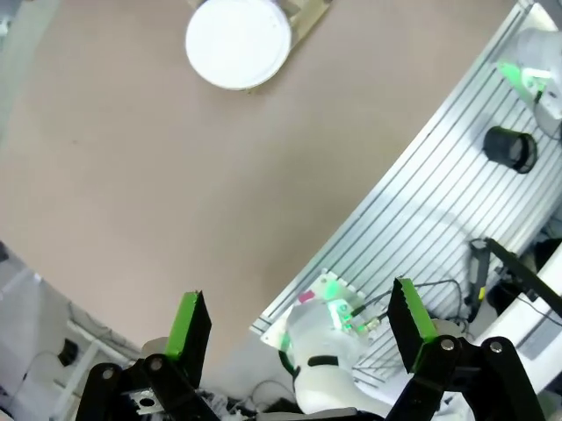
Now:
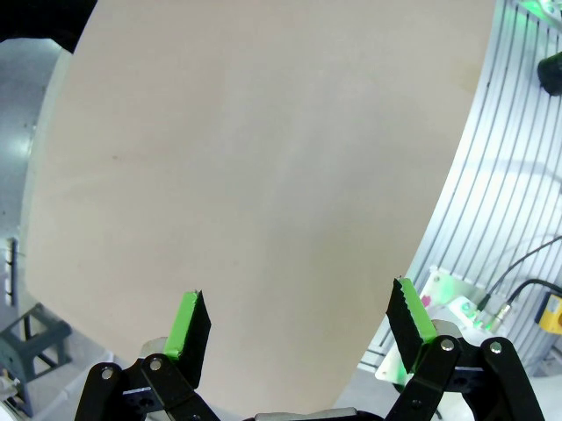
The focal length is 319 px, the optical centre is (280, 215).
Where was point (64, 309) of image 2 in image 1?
[19, 246]
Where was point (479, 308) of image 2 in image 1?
[354, 313]
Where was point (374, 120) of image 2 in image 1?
[294, 165]
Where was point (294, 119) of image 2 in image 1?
[227, 147]
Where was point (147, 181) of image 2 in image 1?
[100, 164]
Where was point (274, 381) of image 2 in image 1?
hidden
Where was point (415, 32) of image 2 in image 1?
[361, 95]
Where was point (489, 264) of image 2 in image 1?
[374, 280]
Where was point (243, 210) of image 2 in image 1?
[172, 208]
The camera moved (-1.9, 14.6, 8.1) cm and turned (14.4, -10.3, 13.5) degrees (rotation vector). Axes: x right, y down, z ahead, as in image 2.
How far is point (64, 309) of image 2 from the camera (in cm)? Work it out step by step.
Match in image 1: (19, 246)
Lens distortion: too large to triangulate
Depth by eye ≈ 47.0 cm
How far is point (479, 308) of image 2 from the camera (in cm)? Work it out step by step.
Match in image 1: (354, 313)
Lens distortion: too large to triangulate
Depth by eye ≈ 47.4 cm
